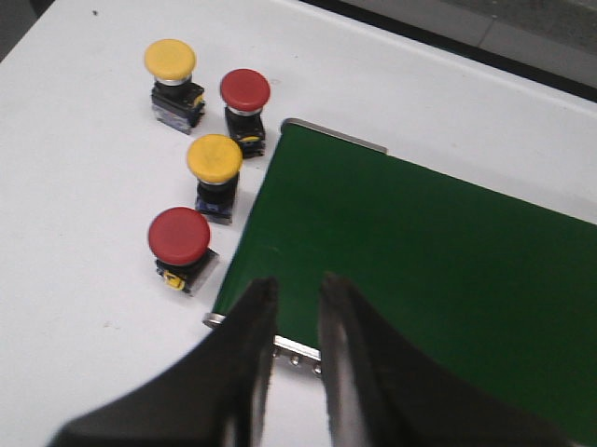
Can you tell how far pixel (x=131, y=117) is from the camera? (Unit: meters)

0.407 meters

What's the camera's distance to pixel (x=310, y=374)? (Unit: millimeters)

329 millimeters

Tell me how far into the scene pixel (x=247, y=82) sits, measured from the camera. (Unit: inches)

13.7 inches

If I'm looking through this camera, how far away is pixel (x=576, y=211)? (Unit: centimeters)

41.6 centimeters

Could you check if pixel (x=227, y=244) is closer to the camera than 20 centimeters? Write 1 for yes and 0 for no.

0

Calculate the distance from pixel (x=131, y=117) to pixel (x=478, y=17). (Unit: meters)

0.342 meters

